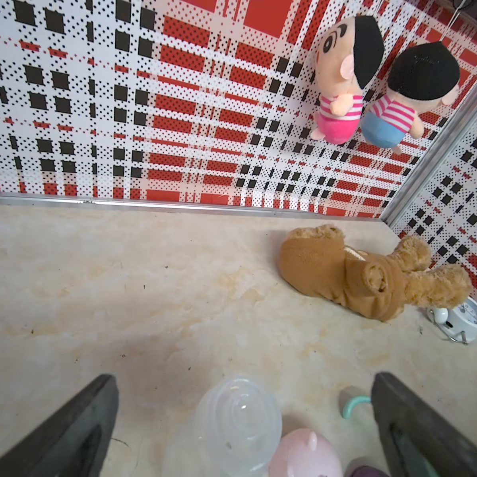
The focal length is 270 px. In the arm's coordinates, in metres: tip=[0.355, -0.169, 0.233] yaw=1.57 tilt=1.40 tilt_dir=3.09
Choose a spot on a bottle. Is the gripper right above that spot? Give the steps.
Bottle: pixel (227, 439)
Where the gripper would land: below the image
Gap right in the image ≈ 0.017 m
Gap up in the image ≈ 0.012 m
Image right, in the arm's axes = (cos(yaw), sin(yaw)) = (cos(1.57), sin(1.57)) = (0.001, 1.000)
Image up, in the arm's axes = (-sin(yaw), cos(yaw)) = (-1.000, 0.001)
Move = gap right × image right + gap up × image up = 0.017 × (0.001, 1.000) + 0.012 × (-1.000, 0.001) = (-0.012, 0.017) m
New position = tip + move = (0.355, -0.169) + (-0.012, 0.017) = (0.343, -0.152) m
Distance to move = √((-0.012)² + 0.017²) = 0.021 m
Lined up (within 0.02 m)? 0.021 ≥ 0.02, so no
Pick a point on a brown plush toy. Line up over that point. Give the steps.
Brown plush toy: pixel (372, 284)
Where the gripper would land: below the image
Gap right in the image ≈ 0.225 m
Gap up in the image ≈ 0.214 m
Image right, in the arm's axes = (cos(yaw), sin(yaw)) = (cos(1.57), sin(1.57)) = (0.001, 1.000)
Image up, in the arm's axes = (-sin(yaw), cos(yaw)) = (-1.000, 0.001)
Move = gap right × image right + gap up × image up = 0.225 × (0.001, 1.000) + 0.214 × (-1.000, 0.001) = (-0.214, 0.225) m
New position = tip + move = (0.355, -0.169) + (-0.214, 0.225) = (0.141, 0.056) m
Distance to move = √((-0.214)² + 0.225²) = 0.311 m
Lined up to begin with (within 0.02 m)? 0.311 ≥ 0.02, so no
